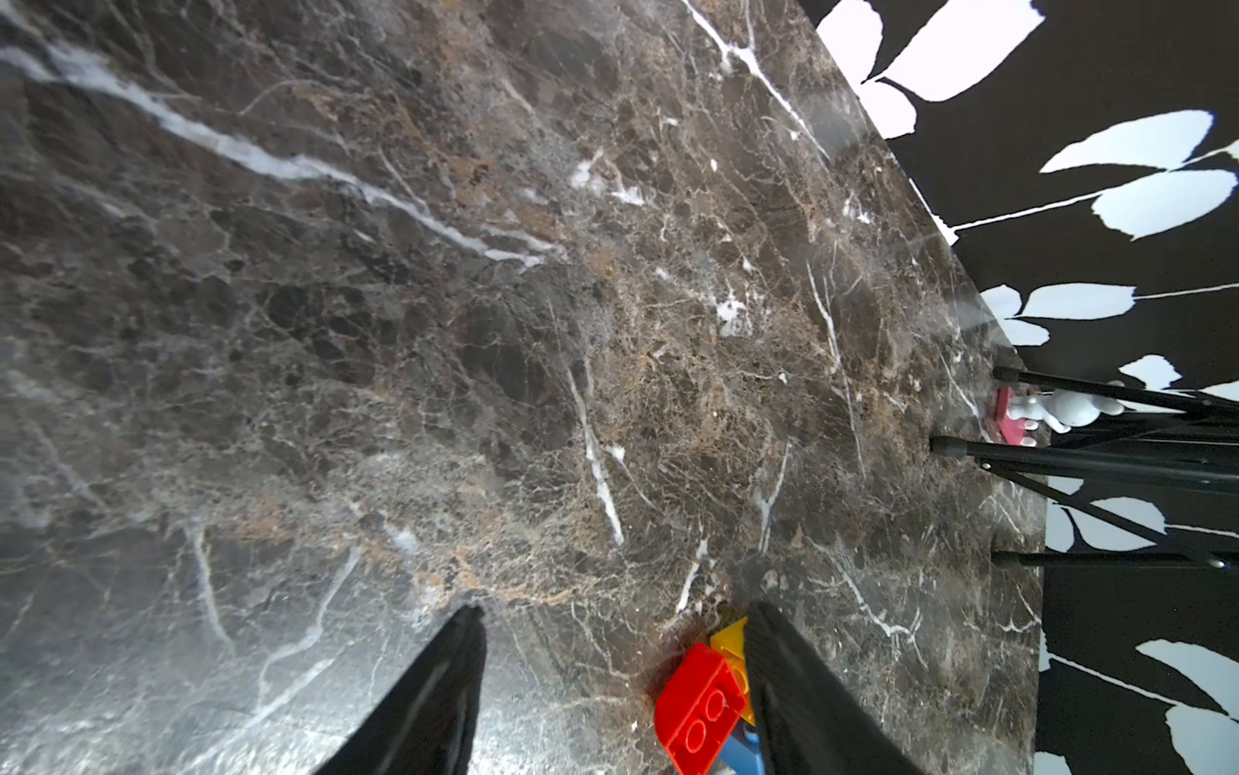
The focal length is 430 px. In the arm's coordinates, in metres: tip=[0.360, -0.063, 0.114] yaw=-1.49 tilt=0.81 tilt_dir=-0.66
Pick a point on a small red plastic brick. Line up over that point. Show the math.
Small red plastic brick: pixel (699, 706)
Going straight down, the gripper lands at: (469, 533)
Offset right in the picture: about 0.109 m
Offset up in the picture: about -0.089 m
Picture right, in the arm's axes = (cos(yaw), sin(yaw)) = (cos(-1.49), sin(-1.49)) = (0.081, -0.997)
Picture up, in the arm's axes = (-sin(yaw), cos(yaw)) = (0.997, 0.081)
Move = offset right * picture right + offset up * picture up = 0.109 * (0.081, -0.997) + (-0.089) * (0.997, 0.081) = (-0.080, -0.116) m
New position = tip + move = (0.360, -0.063) + (-0.080, -0.116) = (0.280, -0.179) m
Distance to move = sqrt((-0.080)^2 + (-0.116)^2) = 0.141 m
Lined up before moving (within 0.02 m)? 0.141 >= 0.02, so no
